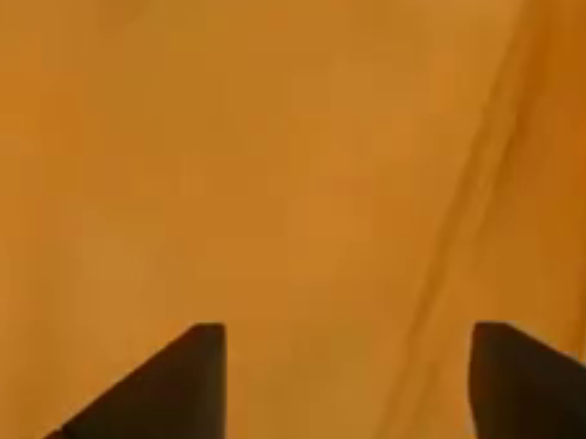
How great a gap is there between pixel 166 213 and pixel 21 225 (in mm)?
30

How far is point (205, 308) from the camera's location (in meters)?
0.16

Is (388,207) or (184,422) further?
(388,207)

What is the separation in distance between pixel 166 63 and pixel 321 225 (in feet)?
0.16

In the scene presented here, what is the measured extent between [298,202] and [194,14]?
0.05 metres

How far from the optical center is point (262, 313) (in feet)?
0.53

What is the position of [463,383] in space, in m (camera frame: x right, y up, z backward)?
(0.032, -0.031, -0.156)

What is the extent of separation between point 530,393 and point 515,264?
0.261 feet

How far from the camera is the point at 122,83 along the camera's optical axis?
0.575 feet

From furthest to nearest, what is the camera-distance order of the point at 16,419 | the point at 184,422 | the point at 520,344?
the point at 16,419, the point at 520,344, the point at 184,422

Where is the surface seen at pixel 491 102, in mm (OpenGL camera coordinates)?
(41, 24, -172)

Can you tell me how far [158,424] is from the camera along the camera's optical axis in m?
0.07

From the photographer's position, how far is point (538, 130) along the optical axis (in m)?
0.17

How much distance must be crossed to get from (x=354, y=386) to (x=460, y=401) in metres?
0.02

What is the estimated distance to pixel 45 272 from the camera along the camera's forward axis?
166 mm

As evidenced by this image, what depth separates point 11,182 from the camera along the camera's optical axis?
171 mm

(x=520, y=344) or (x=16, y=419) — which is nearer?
(x=520, y=344)

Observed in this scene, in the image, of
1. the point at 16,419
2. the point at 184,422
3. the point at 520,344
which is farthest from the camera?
the point at 16,419

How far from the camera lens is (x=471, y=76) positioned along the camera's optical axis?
0.568 ft

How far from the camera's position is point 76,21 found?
0.587 ft

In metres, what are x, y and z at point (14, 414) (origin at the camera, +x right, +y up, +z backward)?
(-0.053, -0.037, -0.159)

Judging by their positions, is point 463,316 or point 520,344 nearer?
point 520,344

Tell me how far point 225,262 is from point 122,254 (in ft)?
0.07
